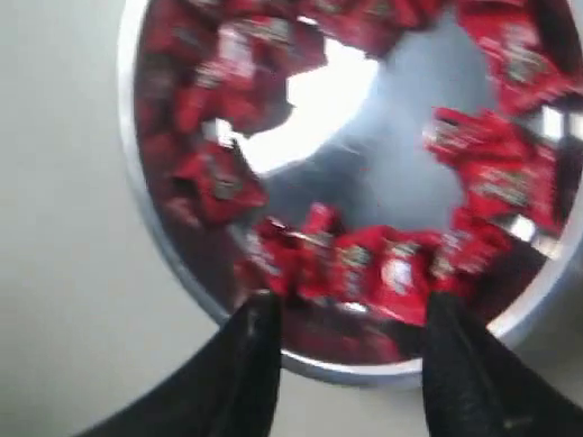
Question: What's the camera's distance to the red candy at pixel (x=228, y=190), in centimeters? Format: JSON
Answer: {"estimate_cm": 28.7}

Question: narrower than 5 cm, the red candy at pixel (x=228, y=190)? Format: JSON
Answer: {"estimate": true}

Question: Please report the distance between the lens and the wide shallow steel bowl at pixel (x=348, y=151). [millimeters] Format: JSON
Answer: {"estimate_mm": 276}

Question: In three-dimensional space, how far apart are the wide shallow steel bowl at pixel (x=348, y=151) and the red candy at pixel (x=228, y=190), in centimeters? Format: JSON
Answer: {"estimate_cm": 6.7}

